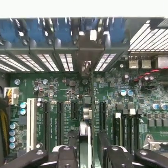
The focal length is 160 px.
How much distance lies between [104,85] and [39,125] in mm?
112

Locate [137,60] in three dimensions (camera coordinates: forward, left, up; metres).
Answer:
(0.230, -0.076, 0.032)

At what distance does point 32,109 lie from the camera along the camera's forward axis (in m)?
0.220

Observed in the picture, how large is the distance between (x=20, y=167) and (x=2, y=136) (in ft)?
0.525

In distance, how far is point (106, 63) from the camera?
18.9 cm

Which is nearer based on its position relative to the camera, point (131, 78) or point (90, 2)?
point (90, 2)

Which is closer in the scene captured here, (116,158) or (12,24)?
(116,158)

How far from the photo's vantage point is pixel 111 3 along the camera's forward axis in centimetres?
9.3

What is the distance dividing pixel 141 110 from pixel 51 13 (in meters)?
0.177

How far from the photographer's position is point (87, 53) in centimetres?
14.3

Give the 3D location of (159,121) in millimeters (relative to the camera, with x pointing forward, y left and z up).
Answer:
(230, -108, -54)

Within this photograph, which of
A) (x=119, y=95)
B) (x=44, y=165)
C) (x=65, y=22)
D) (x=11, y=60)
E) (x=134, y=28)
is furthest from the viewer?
(x=119, y=95)

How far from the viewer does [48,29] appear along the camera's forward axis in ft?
0.414

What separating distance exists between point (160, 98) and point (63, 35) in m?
0.184

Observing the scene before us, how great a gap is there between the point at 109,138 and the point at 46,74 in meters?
0.132

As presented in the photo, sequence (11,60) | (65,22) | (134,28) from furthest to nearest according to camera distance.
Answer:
(11,60), (134,28), (65,22)

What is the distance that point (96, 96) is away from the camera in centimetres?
23.7

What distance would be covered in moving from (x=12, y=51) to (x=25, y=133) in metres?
0.138

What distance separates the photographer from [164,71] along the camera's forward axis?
23.2 centimetres

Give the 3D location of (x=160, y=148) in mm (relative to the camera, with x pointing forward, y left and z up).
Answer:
(230, -109, -93)

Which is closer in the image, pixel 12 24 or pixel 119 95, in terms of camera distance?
pixel 12 24

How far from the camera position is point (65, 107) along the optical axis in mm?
234

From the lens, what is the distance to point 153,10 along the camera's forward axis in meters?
0.094
